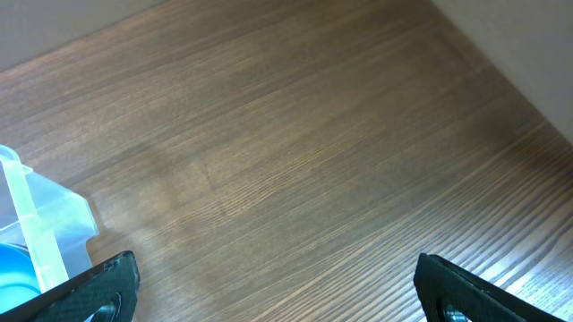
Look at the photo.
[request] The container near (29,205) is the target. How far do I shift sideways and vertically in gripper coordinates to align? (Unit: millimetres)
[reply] 223 mm left, then 69 mm down
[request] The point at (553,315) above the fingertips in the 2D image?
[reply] no
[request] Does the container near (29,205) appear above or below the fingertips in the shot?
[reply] above
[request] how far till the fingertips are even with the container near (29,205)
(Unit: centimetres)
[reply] about 13.8 cm
